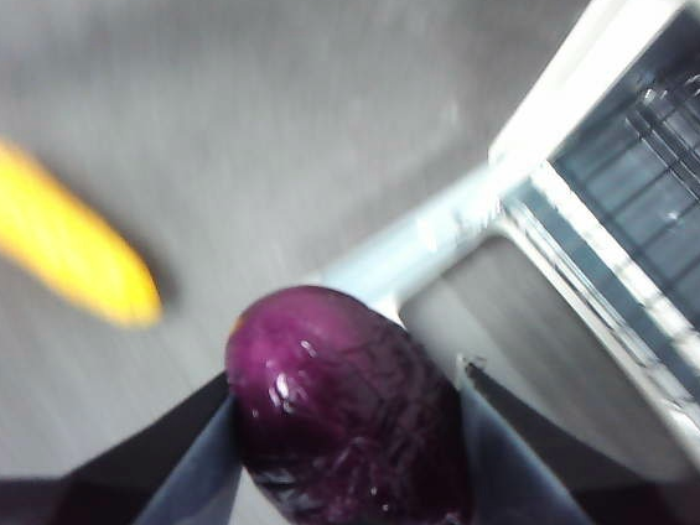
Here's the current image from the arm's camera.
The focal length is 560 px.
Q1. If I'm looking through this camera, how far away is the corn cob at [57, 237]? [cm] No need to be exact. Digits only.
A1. 30

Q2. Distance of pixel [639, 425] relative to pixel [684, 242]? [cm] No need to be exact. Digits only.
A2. 12

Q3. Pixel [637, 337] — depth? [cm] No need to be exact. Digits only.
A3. 33

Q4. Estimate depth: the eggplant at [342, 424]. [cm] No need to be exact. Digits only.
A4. 10

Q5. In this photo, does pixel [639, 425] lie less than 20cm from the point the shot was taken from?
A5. No

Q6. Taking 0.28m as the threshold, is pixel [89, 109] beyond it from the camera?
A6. Yes

